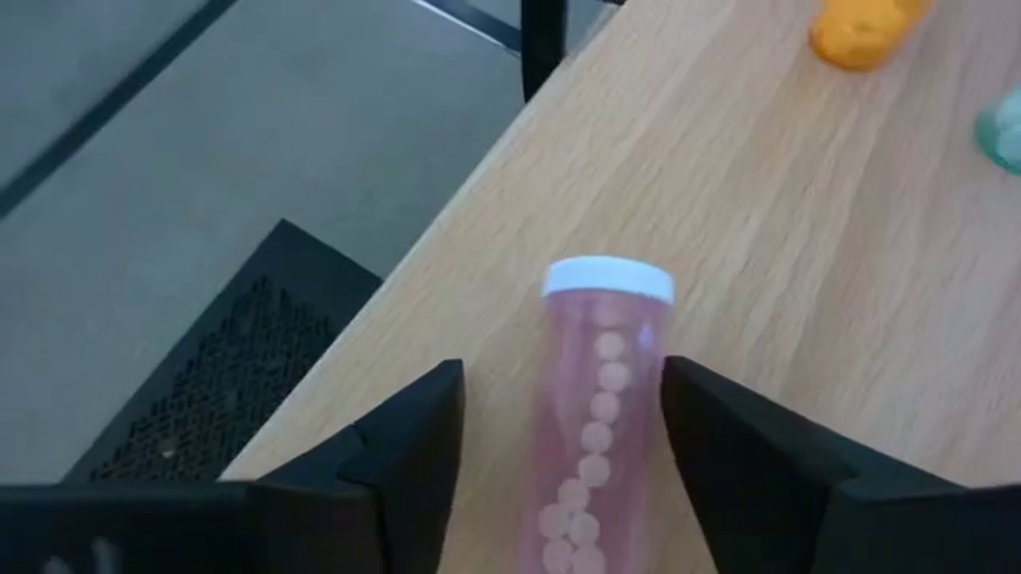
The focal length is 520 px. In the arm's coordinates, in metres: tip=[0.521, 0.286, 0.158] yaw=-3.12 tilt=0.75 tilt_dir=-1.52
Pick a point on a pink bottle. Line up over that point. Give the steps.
Pink bottle: at (600, 405)
Going straight down, the gripper lands at: (563, 382)
Gap right in the image ≈ 0.006 m
Gap up in the image ≈ -0.007 m
Image right, in the arm's axes = (cos(yaw), sin(yaw)) = (cos(-3.12), sin(-3.12)) = (-1.000, -0.022)
Image up, in the arm's axes = (-sin(yaw), cos(yaw)) = (0.022, -1.000)
Move = gap right · image right + gap up · image up = 0.006 · (-1.000, -0.022) + (-0.007) · (0.022, -1.000) = (-0.006, 0.007) m
Target = tip + move = (0.521, 0.286) + (-0.006, 0.007) = (0.515, 0.293) m
Length of the move = √((-0.006)² + 0.007²) = 0.009 m
Lined up before the move (within 0.02 m)? 0.009 < 0.02, so yes
